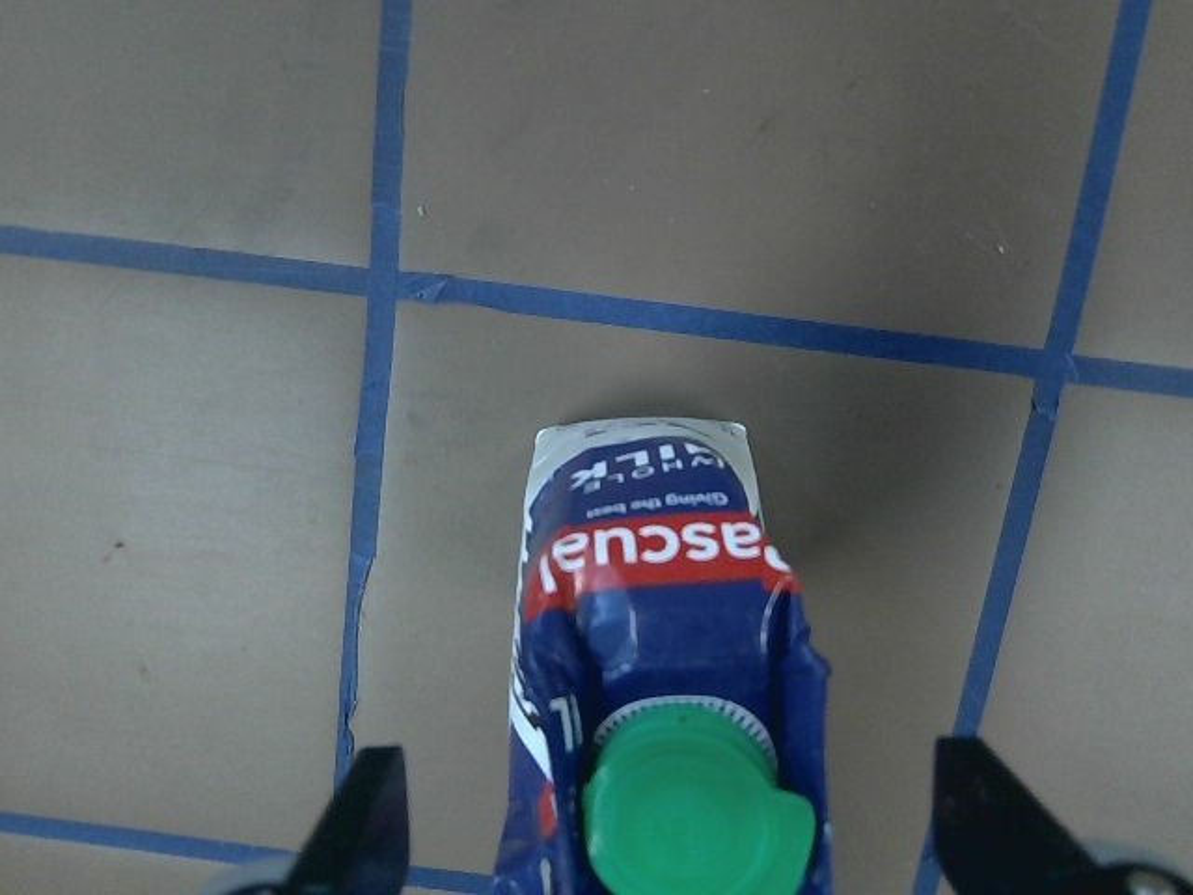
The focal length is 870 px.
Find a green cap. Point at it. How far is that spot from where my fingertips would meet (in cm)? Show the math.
Where the fingertips would meet: at (664, 759), depth ≈ 16.0 cm
Green cap: at (690, 815), depth ≈ 13.1 cm
Ahead = object depth − fingertip depth = 13.1 − 16.0 = -2.9 cm
Right of the fingertips ≈ 0.2 cm
Down from the fingertips ≈ -0.2 cm
Total distance = √(ahead² + right² + down²) = √((-2.9)² + 0.2² + (-0.2)²) = 2.9 cm
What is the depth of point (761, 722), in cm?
14.3
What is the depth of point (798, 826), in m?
0.132
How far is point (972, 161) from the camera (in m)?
0.291
